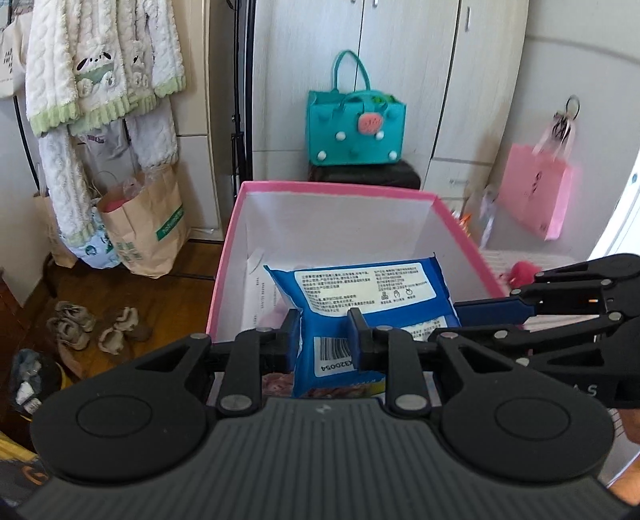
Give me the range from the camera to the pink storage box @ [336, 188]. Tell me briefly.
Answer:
Roughly 29.3 centimeters.
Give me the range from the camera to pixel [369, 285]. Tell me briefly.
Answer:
Roughly 18.4 centimeters.
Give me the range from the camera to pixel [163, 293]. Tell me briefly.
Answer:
Roughly 110.8 centimeters.
